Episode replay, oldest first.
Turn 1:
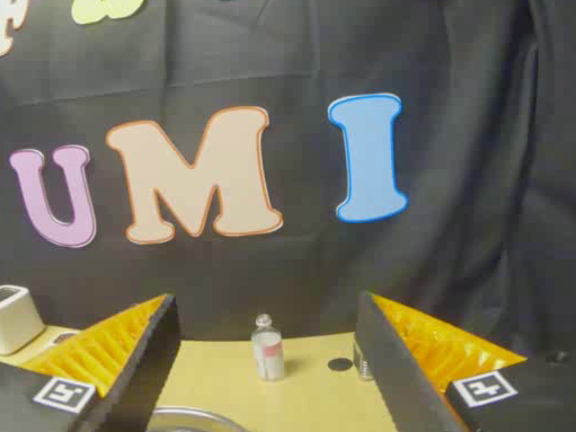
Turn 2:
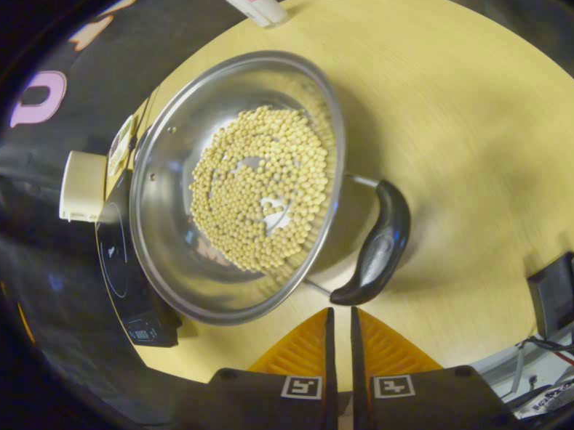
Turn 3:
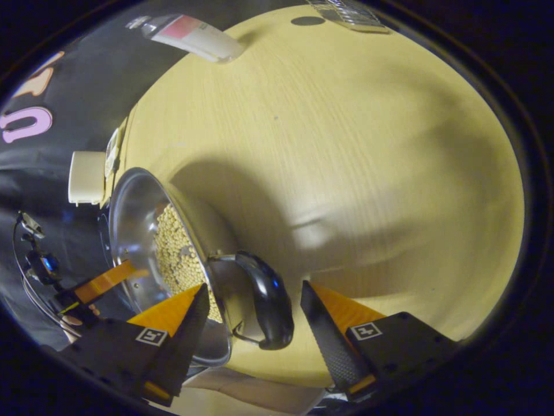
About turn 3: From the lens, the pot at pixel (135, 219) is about 23.3 cm away.
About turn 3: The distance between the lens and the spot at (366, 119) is 12.8 cm.
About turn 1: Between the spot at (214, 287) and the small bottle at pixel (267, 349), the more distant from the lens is the spot at (214, 287).
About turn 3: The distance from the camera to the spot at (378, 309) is 12.9 cm.
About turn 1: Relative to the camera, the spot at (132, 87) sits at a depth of 71.3 cm.
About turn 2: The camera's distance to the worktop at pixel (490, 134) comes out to 13.6 cm.
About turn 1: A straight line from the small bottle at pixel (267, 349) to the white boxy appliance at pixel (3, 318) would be 68.9 cm long.
